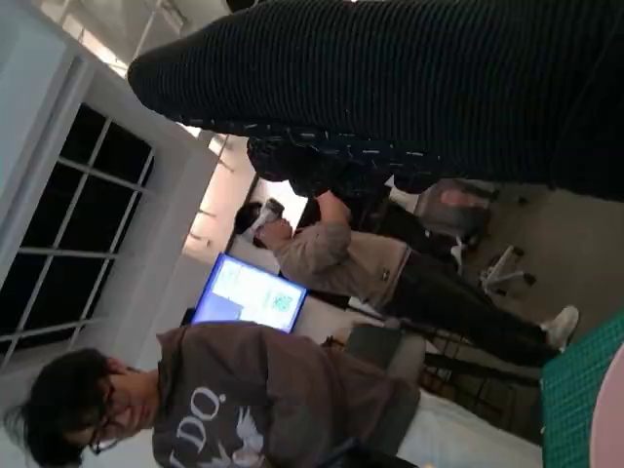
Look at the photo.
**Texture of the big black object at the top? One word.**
Ribbed

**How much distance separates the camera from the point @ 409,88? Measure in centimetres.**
In camera coordinates, the point @ 409,88 has a depth of 6.4 cm.

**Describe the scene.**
The photo shows an indoor workspace turned on its side, with a person in a printed sweatshirt in front and another person standing behind. There are desks, chairs and a lit monitor, and the window panes look dark. A black ribbed object fills the top edge, and a green surface and a pink rounded object show at the lower right.

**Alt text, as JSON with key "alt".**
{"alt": "Sideways view of a room with two people, one wearing glasses and one wearing a headset, near a lit monitor."}

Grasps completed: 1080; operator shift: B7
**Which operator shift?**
Shift B7

